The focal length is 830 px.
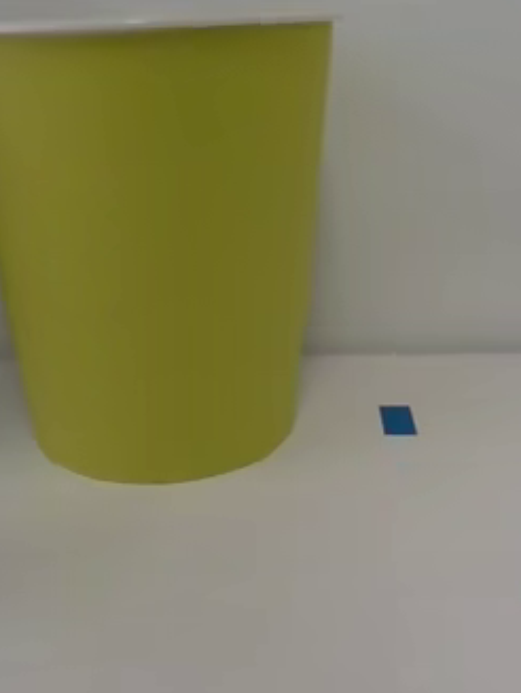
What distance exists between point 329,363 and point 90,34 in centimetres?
31.3

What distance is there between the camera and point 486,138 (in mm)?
550

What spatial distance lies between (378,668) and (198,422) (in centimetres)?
16.0

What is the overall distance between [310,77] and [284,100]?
2.1 centimetres

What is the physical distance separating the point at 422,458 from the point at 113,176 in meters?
0.227

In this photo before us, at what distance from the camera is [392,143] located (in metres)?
0.551

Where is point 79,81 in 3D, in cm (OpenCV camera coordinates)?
(-7.7, -11.3, 34.7)

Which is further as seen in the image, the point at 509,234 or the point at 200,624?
the point at 509,234

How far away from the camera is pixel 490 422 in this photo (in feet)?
1.648

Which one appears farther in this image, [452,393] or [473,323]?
[473,323]

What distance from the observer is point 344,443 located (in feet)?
1.571

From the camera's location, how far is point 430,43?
0.525 m

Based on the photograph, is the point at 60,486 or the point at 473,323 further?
the point at 473,323

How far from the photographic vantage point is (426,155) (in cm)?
55.4

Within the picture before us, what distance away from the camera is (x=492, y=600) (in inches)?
13.83

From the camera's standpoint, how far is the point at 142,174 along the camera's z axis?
36.8cm

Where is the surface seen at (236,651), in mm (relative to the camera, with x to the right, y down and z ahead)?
(-10, 118, 323)

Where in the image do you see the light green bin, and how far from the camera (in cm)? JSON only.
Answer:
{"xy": [151, 249], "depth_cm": 38.5}
